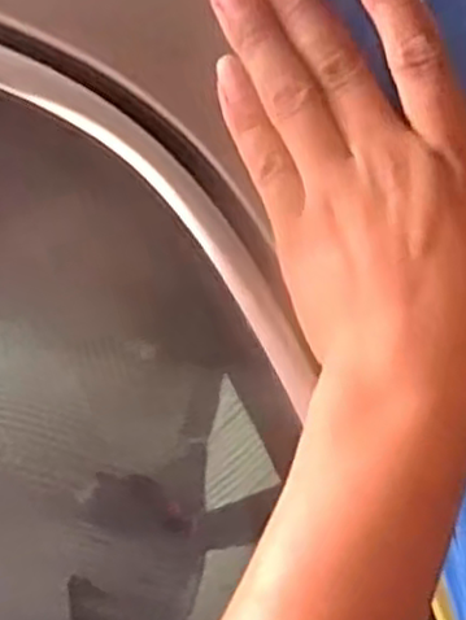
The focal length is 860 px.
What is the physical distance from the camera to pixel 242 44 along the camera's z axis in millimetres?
322

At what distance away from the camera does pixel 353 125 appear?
1.011ft

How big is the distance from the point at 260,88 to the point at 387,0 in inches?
2.01

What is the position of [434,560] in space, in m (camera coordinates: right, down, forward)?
(0.065, 0.081, 0.265)

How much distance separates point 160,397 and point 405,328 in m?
1.119

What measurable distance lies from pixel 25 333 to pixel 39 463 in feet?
0.644

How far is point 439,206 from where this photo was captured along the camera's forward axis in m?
0.288

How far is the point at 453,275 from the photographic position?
282 millimetres

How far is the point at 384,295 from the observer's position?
0.942 feet

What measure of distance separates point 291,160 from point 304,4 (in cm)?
5.1

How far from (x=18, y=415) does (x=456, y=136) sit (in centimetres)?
108.9

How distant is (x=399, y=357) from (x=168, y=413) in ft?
3.677

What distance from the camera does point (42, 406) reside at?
131.1cm

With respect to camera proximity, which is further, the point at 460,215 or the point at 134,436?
the point at 134,436

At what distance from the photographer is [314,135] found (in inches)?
12.20

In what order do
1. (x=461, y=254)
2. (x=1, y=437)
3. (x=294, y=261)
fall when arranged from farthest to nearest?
1. (x=1, y=437)
2. (x=294, y=261)
3. (x=461, y=254)

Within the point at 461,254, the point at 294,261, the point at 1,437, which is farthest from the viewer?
the point at 1,437

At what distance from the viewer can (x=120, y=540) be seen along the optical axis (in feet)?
3.927

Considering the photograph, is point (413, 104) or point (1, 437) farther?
point (1, 437)

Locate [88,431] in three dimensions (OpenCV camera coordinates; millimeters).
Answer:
(-224, 189, 1331)

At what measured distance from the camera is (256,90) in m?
0.322

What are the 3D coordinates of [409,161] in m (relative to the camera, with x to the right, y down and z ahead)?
(0.059, -0.048, 0.294)

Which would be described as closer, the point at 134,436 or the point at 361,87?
the point at 361,87
